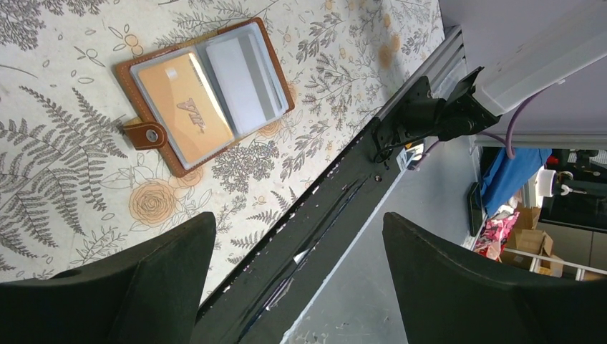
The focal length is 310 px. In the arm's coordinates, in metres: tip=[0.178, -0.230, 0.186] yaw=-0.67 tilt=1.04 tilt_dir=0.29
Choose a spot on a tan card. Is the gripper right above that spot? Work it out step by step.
Tan card: at (182, 108)
Where the gripper would land: (165, 183)
Error right in the picture ≈ 0.013 m
Error up in the picture ≈ 0.066 m
Picture right, in the arm's axes = (cos(yaw), sin(yaw)) = (cos(-0.67), sin(-0.67)) = (0.784, -0.621)
Picture up, in the arm's axes = (-sin(yaw), cos(yaw)) = (0.621, 0.784)
Move = error right × picture right + error up × picture up = 0.013 × (0.784, -0.621) + 0.066 × (0.621, 0.784) = (0.051, 0.044) m
Goal = tip + move = (0.178, -0.230) + (0.051, 0.044) = (0.229, -0.186) m
Length of the move = √(0.051² + 0.044²) = 0.067 m
Lined up (within 0.02 m)? 0.067 ≥ 0.02, so no
